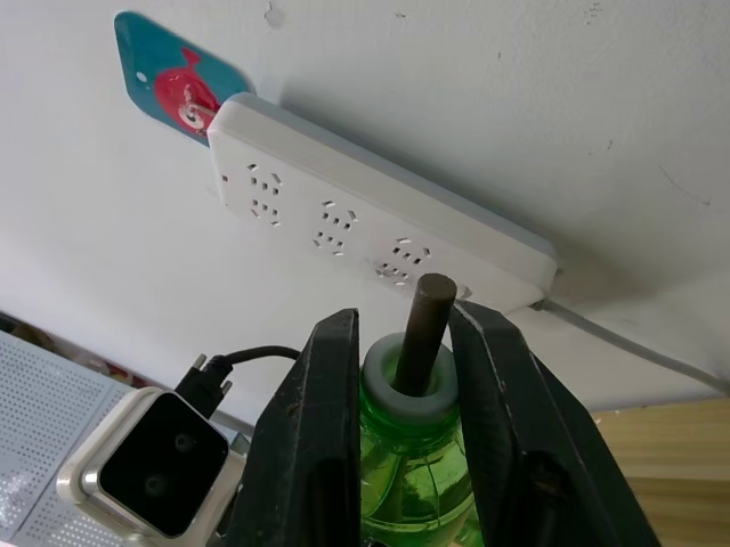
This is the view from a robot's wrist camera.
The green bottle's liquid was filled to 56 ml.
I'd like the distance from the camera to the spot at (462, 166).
0.205 metres
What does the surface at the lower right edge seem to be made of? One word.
Wood
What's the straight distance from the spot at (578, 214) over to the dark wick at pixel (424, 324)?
0.153 metres
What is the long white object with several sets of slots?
It is a power strip.
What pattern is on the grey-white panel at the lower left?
It is covered in rows of small dots or holes.
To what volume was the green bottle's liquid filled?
It was filled to 56 ml.
